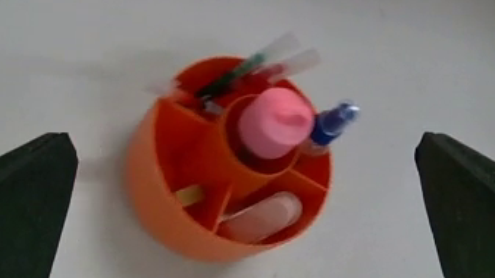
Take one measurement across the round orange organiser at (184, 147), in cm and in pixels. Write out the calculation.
Real span ≈ 15.7 cm
Opposite edges: (128, 191), (329, 155)
Apparent span = √((329 − 128)² + (191 − 155)²) = 204 px
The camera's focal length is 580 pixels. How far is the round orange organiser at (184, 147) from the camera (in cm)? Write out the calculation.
Depth = focal length × real span / apparent span = 580 × 15.7 / 204 = 44.6 cm
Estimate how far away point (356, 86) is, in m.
0.631
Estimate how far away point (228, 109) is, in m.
0.400
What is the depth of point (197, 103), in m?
0.438
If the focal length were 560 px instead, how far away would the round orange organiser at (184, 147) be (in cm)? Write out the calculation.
Depth = focal length × real span / apparent span = 560 × 15.7 / 204 = 43.1 cm
